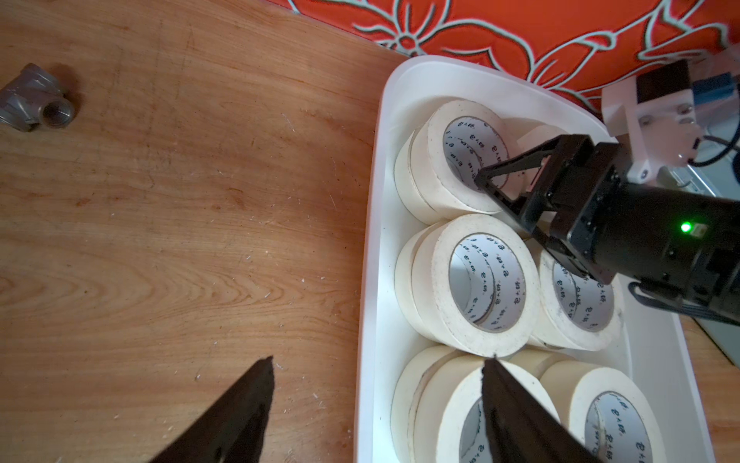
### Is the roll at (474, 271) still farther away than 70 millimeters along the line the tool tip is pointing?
Yes.

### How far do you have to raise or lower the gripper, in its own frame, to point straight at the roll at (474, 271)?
82 millimeters down.

